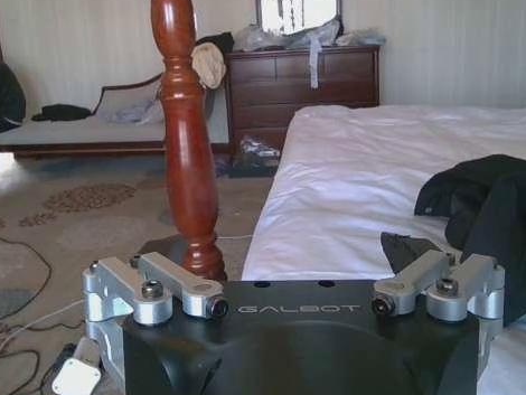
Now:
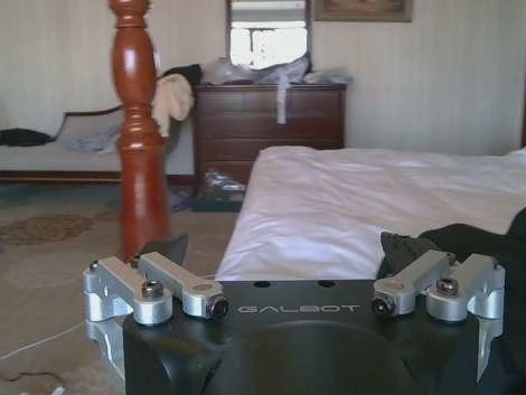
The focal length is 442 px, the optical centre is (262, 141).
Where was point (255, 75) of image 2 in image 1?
[286, 40]
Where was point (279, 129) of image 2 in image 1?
[312, 93]
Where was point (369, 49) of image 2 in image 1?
[403, 8]
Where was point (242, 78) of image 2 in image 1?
[273, 44]
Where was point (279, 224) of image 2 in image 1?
[317, 171]
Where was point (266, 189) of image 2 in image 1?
[303, 144]
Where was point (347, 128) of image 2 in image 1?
[381, 89]
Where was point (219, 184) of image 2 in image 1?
[255, 150]
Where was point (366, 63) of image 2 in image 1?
[399, 23]
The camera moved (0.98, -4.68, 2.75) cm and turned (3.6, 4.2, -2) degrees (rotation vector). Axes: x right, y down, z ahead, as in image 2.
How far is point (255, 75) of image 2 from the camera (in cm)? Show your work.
In image 1: (286, 40)
Lens distortion: small
Without the rotation = (286, 40) rotated by (-3.6, -4.2, 2) degrees = (256, 69)
Parallax in y = 69 - 75 = -6 px, too small to triangulate
Depth by eye ~ 339.9 cm
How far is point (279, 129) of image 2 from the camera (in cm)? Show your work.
In image 1: (312, 93)
Lens distortion: small
Without the rotation = (312, 93) rotated by (-3.6, -4.2, 2) degrees = (280, 122)
Parallax in y = 122 - 129 = -7 px, too small to triangulate
Depth by eye ~ 336.4 cm
